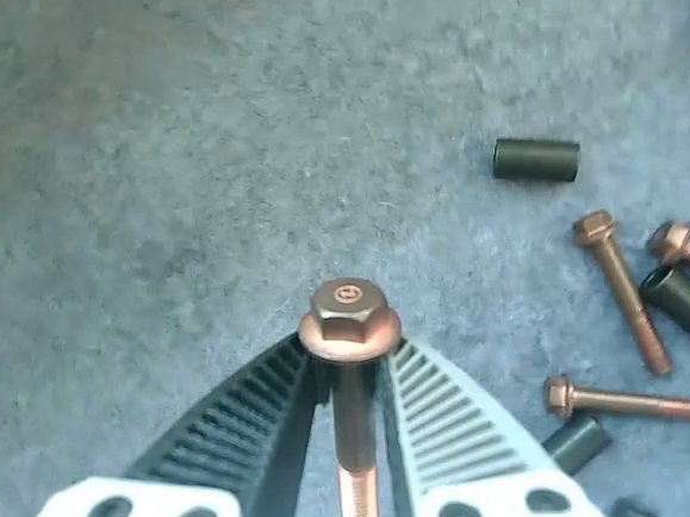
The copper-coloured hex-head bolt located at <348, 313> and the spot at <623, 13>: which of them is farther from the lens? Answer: The spot at <623, 13>
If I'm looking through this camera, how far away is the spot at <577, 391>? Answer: Around 23.3 centimeters
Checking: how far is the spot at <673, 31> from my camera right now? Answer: Around 22.8 centimeters
